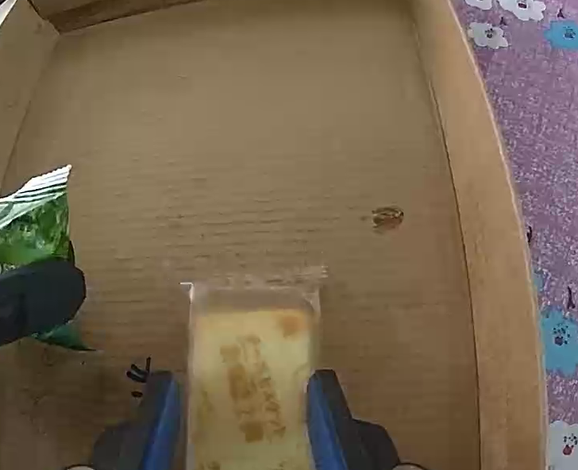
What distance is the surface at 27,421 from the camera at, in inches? 5.8 inches
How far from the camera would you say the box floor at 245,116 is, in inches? 7.6 inches
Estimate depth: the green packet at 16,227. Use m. 0.120 meters
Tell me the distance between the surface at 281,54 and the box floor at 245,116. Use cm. 3.7 centimeters
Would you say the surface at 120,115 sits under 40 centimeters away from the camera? Yes
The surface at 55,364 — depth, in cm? 15.5 centimeters
